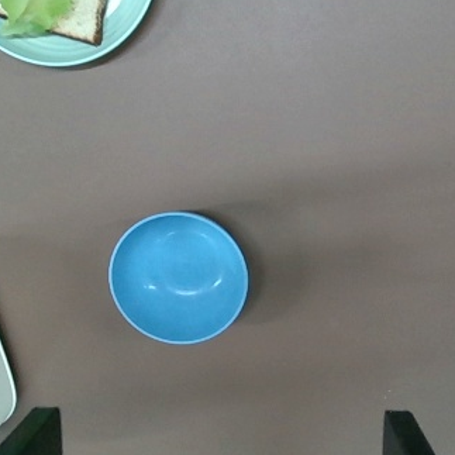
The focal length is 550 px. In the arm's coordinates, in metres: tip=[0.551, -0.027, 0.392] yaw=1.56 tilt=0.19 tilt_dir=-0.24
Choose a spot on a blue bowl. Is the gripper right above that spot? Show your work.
Blue bowl: at (178, 273)
Spot straight below the gripper: (267, 167)
Error right in the image ≈ -0.094 m
Error up in the image ≈ -0.109 m
Image right, in the arm's axes = (cos(yaw), sin(yaw)) = (cos(1.56), sin(1.56)) = (0.011, 1.000)
Image up, in the arm's axes = (-sin(yaw), cos(yaw)) = (-1.000, 0.011)
Move = error right × image right + error up × image up = -0.094 × (0.011, 1.000) + (-0.109) × (-1.000, 0.011) = (0.108, -0.095) m
Target = tip + move = (0.551, -0.027) + (0.108, -0.095) = (0.659, -0.122) m
Distance to move = √(0.108² + (-0.095)²) = 0.144 m
Lined up (within 0.02 m)? 0.144 ≥ 0.02, so no
